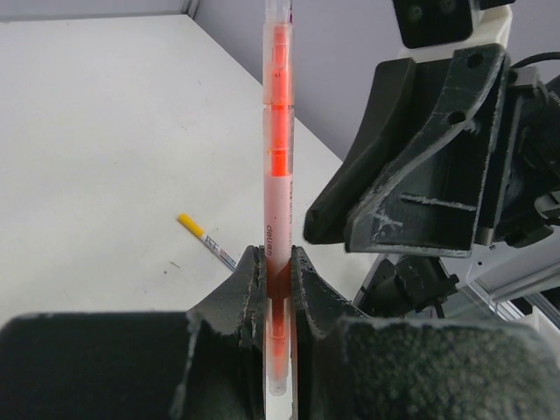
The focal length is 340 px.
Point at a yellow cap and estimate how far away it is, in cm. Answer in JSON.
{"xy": [185, 220], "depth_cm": 48.1}
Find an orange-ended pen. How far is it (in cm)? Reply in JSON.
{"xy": [276, 43], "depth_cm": 9.8}
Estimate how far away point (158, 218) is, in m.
0.47
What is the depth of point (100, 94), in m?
0.54
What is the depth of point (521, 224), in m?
0.26
